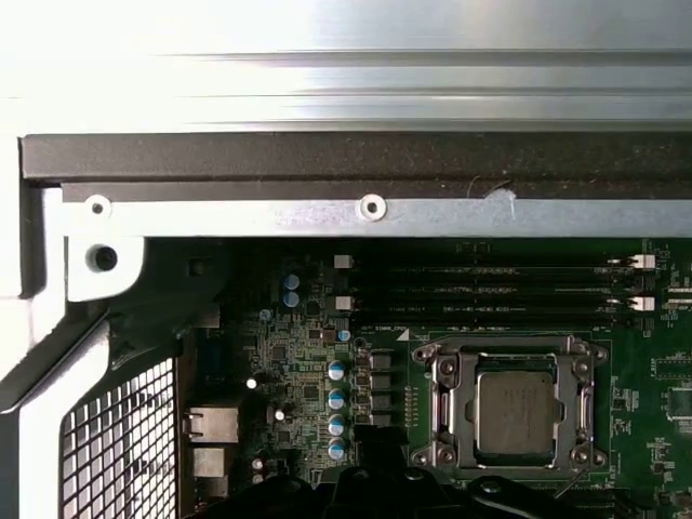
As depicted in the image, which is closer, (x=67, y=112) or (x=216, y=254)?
(x=216, y=254)

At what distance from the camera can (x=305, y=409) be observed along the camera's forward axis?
0.23 m

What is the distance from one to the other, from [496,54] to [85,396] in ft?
0.85

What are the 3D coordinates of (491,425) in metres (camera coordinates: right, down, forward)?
(0.074, 0.082, 0.218)

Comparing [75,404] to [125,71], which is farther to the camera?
[125,71]

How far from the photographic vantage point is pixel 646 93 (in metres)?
0.24

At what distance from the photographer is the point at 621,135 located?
7.4 cm

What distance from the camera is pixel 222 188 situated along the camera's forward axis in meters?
0.08

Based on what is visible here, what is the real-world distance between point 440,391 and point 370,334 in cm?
4.7

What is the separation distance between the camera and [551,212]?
7.6cm

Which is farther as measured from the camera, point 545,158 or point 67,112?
point 67,112

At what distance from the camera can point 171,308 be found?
13.3 cm

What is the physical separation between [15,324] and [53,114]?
0.22 meters

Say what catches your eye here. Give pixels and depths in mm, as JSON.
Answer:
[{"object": "silver cpu cover", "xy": [443, 406], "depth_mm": 222}]

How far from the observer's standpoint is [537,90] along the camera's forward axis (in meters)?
0.25

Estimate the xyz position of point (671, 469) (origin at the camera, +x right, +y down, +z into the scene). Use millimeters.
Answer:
(173, 109, 225)

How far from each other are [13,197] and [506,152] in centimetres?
8.8

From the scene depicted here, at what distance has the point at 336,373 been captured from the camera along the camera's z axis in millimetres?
218
